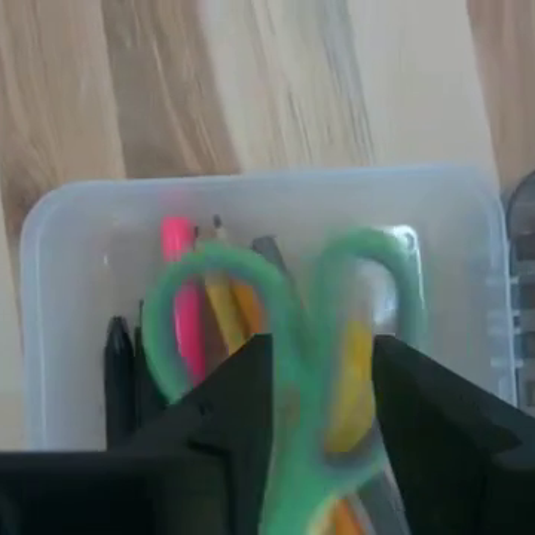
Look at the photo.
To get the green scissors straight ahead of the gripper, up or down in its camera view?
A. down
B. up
A
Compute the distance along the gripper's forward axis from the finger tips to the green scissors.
0.018 m
